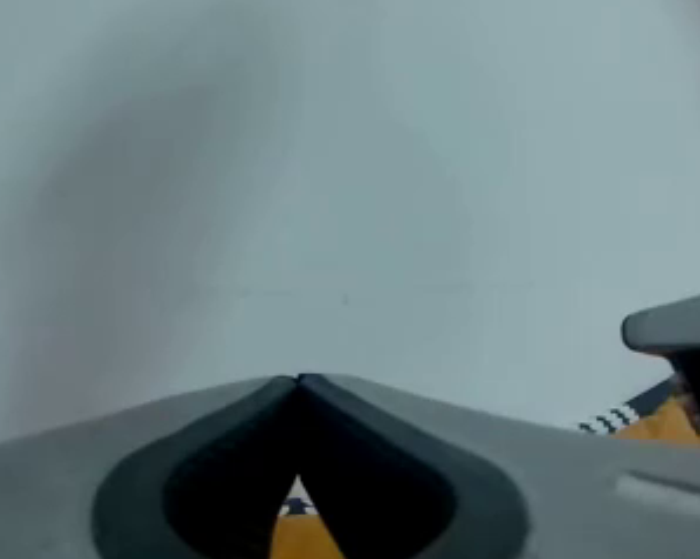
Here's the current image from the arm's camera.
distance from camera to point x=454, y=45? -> Around 47.1cm
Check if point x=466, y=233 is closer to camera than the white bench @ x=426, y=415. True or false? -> Not in the image
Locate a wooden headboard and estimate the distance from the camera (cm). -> Not in the image
